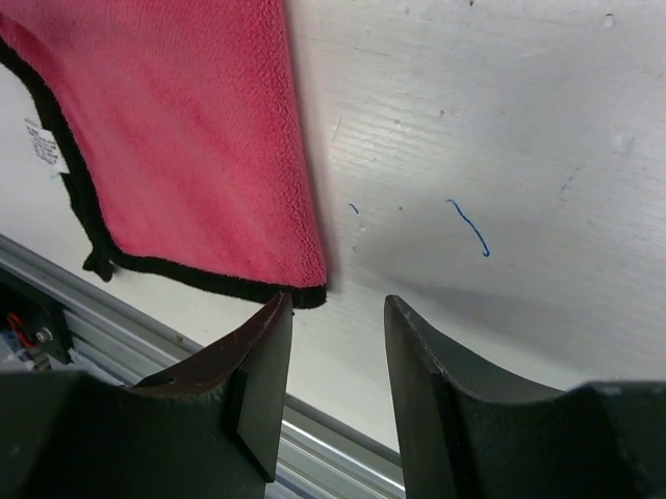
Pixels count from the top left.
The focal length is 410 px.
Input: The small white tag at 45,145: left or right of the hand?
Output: left
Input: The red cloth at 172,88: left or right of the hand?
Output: left
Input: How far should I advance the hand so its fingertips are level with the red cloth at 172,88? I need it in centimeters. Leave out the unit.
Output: 6.9
